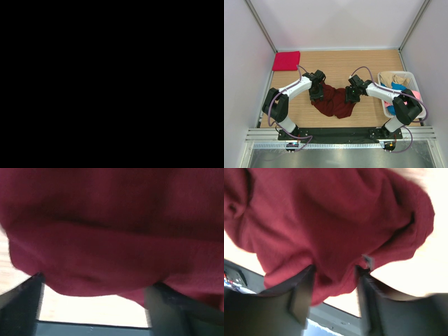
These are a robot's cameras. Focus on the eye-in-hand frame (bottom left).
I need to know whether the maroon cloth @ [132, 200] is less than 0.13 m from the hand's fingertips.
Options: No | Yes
Yes
